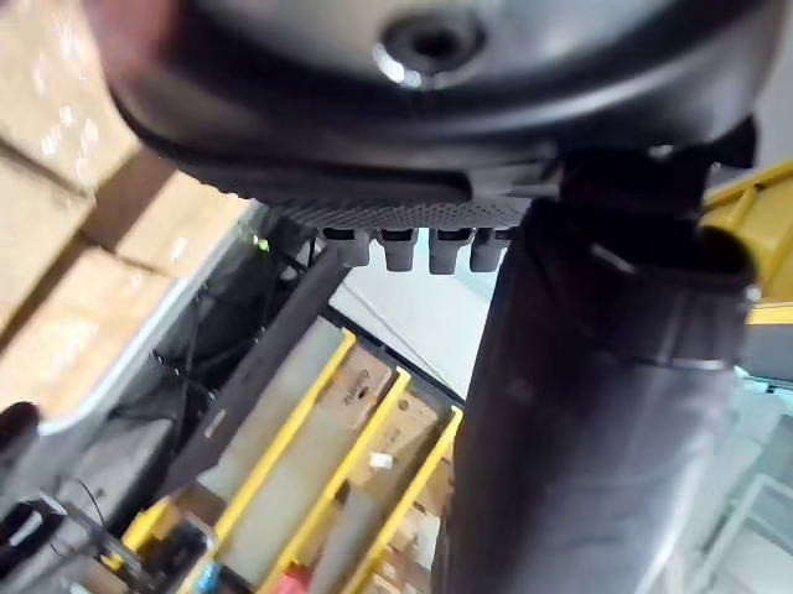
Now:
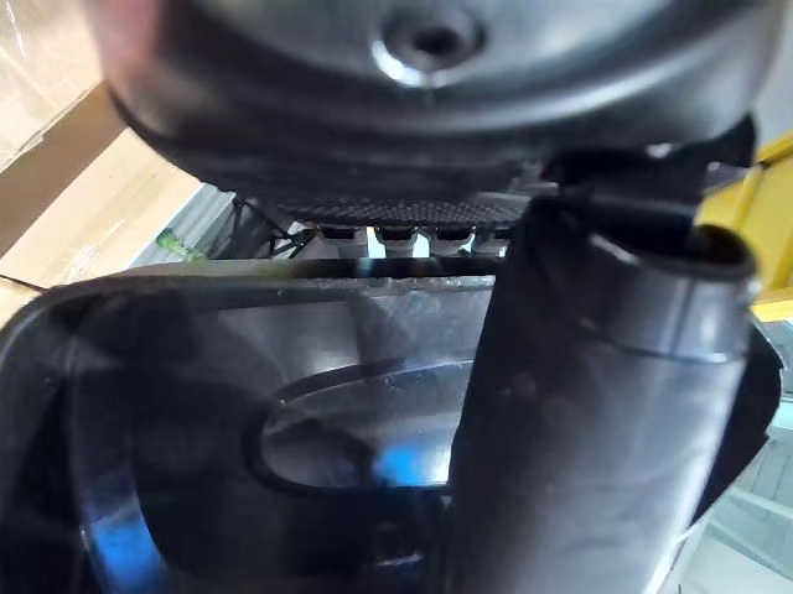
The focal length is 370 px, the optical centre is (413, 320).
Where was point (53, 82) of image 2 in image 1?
hidden
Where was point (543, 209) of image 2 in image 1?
on the gripper
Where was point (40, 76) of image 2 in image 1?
hidden
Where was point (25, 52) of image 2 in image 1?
hidden
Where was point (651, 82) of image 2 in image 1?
on the gripper
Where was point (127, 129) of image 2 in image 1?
hidden
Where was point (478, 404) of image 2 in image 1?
on the gripper
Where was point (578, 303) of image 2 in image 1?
on the gripper
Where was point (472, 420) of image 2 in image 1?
on the gripper
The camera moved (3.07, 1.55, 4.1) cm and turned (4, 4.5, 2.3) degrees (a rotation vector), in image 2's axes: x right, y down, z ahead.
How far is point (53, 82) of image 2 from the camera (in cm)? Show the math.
Match in image 1: hidden, so can't triangulate
Estimated depth ≈ 31.1 cm
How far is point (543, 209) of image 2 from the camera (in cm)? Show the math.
Match in image 1: it moves with the camera, so can't triangulate
Estimated depth ≈ 5.6 cm
